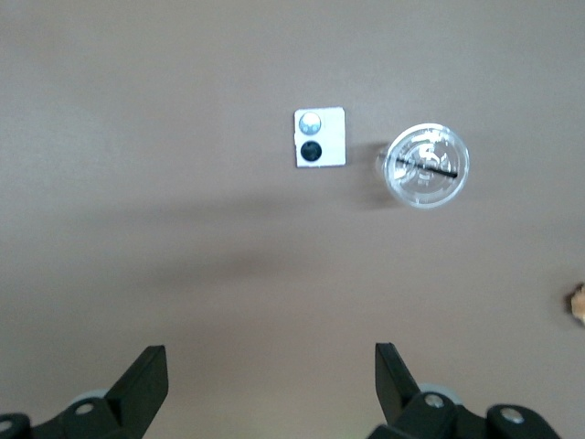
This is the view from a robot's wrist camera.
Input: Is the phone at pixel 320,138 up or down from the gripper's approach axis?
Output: up
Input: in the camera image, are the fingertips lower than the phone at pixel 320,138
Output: yes
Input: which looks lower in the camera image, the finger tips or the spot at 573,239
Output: the finger tips
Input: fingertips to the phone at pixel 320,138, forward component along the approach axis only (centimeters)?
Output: 39.2
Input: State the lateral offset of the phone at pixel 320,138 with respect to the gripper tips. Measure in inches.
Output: right 2.1
